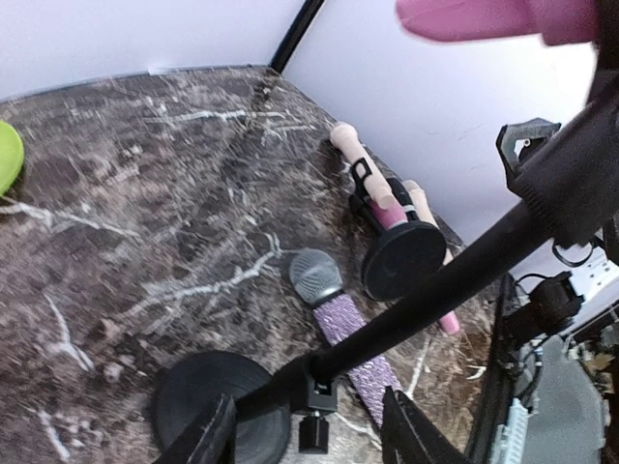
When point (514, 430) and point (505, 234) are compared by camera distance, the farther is point (514, 430).
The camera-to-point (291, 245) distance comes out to 0.383 m.
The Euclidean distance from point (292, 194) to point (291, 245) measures 0.089 m.
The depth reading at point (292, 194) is 0.443 m.
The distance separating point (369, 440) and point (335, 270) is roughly 0.172 m.
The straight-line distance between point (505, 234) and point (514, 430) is 0.484 m.
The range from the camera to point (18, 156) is 0.242 m.
